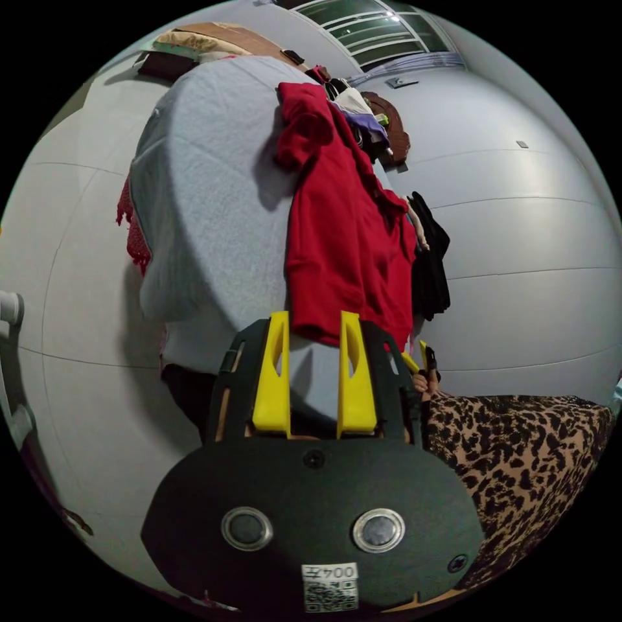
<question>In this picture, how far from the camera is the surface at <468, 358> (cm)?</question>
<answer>I'd estimate 93 cm.</answer>
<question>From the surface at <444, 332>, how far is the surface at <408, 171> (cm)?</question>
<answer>approx 143 cm</answer>
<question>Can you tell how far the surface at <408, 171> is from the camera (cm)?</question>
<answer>Its depth is about 120 cm.</answer>
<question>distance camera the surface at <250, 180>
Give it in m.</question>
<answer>Roughly 0.16 m from the viewpoint.</answer>
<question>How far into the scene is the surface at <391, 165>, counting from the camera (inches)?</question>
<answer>Depth: 50 in.</answer>
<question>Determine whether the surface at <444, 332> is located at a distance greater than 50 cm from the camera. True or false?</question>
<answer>True.</answer>
